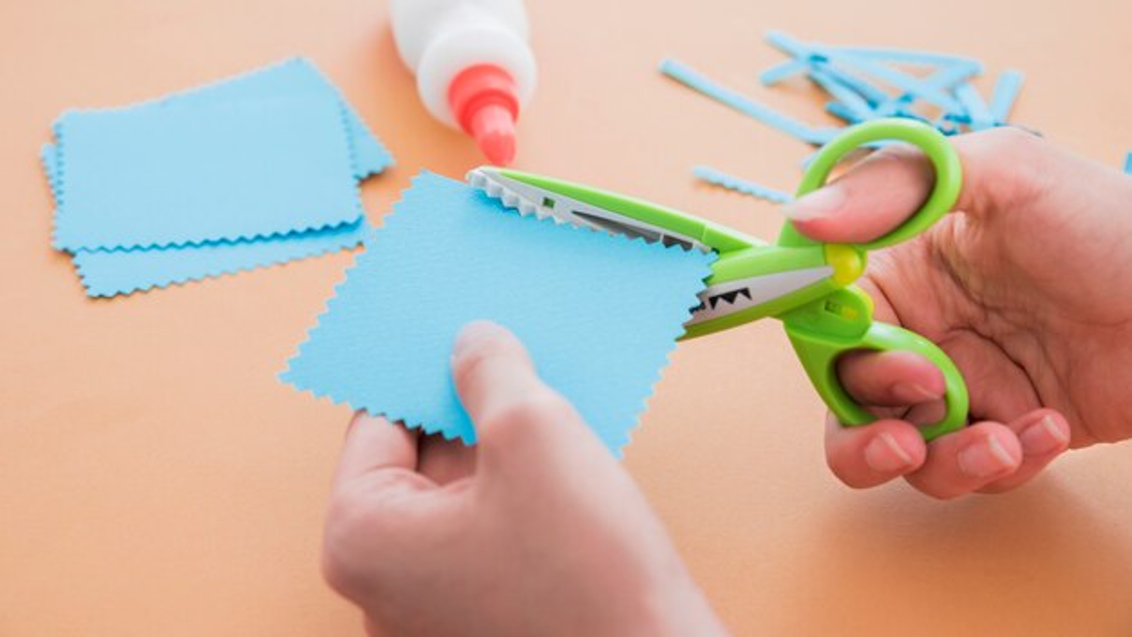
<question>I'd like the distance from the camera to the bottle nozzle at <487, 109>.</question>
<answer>22.2 inches</answer>
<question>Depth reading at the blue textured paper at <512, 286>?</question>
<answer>18.1 inches</answer>
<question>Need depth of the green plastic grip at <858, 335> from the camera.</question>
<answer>18.0 inches</answer>
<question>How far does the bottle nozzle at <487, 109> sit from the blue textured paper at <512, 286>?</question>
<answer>4.9 inches</answer>
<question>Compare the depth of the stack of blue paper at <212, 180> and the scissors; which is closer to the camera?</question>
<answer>The scissors</answer>
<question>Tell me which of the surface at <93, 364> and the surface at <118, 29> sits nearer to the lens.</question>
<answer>The surface at <93, 364></answer>
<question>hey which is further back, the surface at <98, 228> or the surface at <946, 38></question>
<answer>The surface at <946, 38></answer>
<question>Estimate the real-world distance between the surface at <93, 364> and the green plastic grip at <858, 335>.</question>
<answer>9.6 inches</answer>
